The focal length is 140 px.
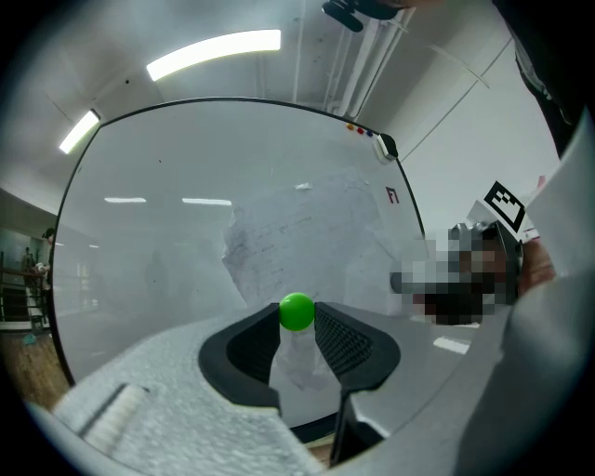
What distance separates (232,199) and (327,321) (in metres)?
0.25

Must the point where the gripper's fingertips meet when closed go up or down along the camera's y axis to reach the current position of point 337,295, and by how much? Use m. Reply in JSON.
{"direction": "down", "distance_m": 0.062}

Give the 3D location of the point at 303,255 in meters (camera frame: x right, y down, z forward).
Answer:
(0.010, 0.035, 0.258)

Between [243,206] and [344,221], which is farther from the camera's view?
[344,221]

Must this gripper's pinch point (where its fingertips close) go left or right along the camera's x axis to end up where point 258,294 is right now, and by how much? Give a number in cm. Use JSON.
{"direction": "left", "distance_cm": 7.3}

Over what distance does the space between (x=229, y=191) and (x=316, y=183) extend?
0.19 m

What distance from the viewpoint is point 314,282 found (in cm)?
25.1

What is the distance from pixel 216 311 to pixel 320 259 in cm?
20.6

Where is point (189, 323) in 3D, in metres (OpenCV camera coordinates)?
(-0.180, 0.145, 0.175)

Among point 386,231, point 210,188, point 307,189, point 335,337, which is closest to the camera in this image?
point 335,337

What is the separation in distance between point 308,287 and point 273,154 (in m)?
0.30

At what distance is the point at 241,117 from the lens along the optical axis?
0.30 meters

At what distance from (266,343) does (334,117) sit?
64.2 cm

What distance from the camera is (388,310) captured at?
0.29m

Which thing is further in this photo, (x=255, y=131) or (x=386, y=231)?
(x=386, y=231)

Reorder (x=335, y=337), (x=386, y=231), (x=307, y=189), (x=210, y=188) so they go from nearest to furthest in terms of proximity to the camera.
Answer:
(x=335, y=337) → (x=210, y=188) → (x=307, y=189) → (x=386, y=231)

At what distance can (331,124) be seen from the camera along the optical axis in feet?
1.33

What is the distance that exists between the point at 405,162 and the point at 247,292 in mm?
1848

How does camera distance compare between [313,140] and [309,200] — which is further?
[313,140]

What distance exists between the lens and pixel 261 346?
0.235 feet

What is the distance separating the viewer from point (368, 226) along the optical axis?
33.1 cm

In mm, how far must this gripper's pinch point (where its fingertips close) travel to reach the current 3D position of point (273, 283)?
133

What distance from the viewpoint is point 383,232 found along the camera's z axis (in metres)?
0.35

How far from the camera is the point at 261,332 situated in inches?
2.90

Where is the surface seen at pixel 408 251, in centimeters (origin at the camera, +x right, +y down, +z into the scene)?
(34.2, 4.6, 36.8)

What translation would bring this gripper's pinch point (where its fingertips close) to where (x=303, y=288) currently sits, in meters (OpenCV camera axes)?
(0.002, 0.040, 0.132)

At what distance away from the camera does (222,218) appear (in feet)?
0.77
